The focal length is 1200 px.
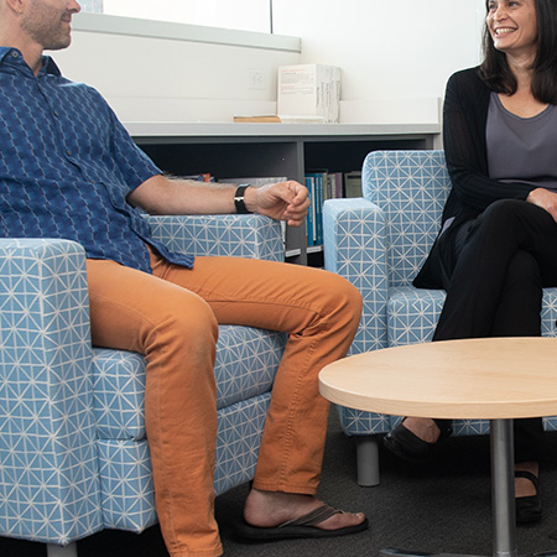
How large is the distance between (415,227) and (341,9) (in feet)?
6.53

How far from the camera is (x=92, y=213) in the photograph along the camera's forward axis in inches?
91.1

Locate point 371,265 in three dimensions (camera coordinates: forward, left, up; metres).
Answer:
(2.68, -0.21, 0.03)

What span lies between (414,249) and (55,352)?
133 centimetres

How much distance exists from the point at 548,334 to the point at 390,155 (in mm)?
678

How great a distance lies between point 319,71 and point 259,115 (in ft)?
0.93

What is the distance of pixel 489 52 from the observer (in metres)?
2.94

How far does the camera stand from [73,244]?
75.1 inches

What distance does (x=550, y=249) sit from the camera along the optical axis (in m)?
2.58

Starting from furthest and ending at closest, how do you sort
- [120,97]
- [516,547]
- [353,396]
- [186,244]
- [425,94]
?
[425,94], [120,97], [186,244], [516,547], [353,396]

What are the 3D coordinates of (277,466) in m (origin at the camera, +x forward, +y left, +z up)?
(2.28, 0.00, -0.36)

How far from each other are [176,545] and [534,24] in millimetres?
1583

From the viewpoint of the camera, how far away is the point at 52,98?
94.4 inches

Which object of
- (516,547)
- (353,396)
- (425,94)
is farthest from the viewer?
(425,94)

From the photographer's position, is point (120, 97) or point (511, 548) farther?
point (120, 97)

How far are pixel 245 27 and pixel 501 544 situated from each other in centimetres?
331

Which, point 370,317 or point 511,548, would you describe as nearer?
point 511,548

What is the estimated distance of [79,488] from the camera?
1.92 meters

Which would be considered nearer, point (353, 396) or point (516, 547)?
point (353, 396)

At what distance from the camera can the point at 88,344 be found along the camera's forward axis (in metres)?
1.95

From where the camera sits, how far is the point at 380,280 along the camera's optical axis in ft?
8.83

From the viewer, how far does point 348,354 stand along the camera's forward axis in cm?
248

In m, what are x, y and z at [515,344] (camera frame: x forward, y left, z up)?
(2.10, -0.42, -0.12)
